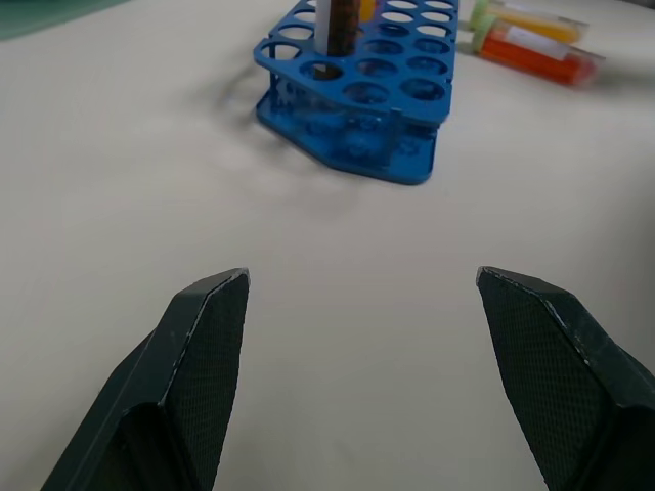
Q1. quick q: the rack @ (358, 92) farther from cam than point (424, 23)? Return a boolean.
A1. false

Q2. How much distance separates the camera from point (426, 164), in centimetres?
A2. 26.7 cm

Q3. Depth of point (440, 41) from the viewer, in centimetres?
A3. 30.4 cm

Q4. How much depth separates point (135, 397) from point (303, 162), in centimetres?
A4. 20.7 cm

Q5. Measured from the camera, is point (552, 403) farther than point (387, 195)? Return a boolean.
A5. false

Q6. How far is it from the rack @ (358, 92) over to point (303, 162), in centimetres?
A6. 5.5 cm

